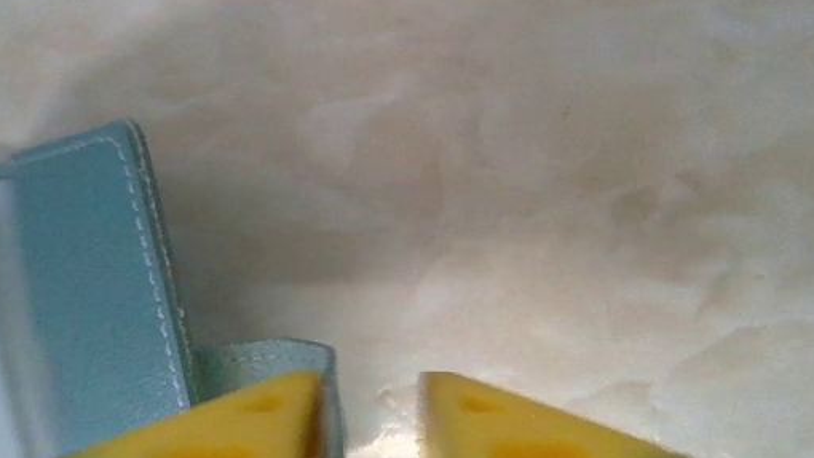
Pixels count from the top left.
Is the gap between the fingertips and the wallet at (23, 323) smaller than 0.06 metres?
no
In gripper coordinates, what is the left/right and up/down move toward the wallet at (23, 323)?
left 0.084 metres, down 0.027 metres
